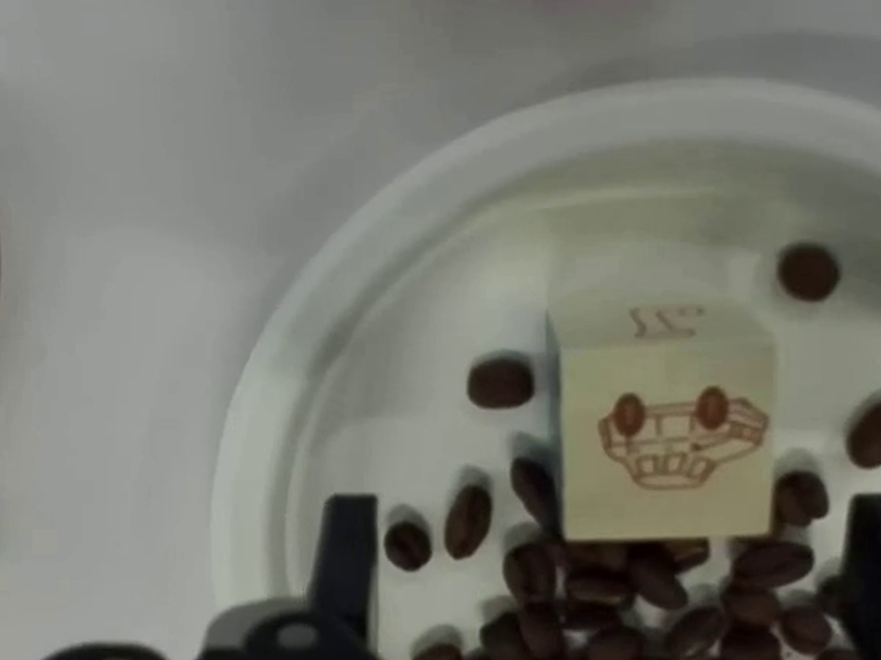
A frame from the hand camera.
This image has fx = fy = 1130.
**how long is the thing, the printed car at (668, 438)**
About 2.3 centimeters.

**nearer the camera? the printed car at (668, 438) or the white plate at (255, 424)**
That would be the printed car.

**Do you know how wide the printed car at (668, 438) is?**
1.2 centimeters wide.

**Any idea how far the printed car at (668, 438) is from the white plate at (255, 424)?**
6.8 centimeters

